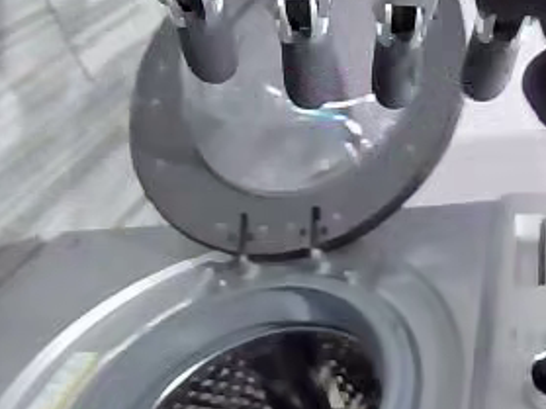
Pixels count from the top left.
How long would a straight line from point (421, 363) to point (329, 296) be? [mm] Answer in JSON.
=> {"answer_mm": 145}
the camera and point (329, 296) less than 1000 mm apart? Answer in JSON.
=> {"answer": true}
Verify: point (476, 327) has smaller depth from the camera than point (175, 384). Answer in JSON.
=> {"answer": true}
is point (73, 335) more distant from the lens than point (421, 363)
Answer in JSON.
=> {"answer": true}
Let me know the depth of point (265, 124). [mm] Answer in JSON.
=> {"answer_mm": 696}
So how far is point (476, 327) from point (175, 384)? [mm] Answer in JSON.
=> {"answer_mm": 325}
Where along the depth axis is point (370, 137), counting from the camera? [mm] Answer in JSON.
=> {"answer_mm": 622}
